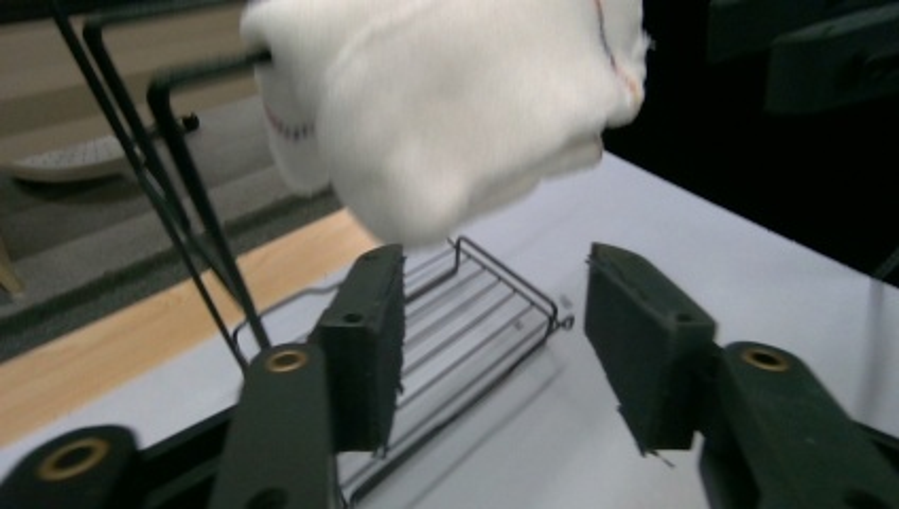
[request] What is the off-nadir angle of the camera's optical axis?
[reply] 47 degrees
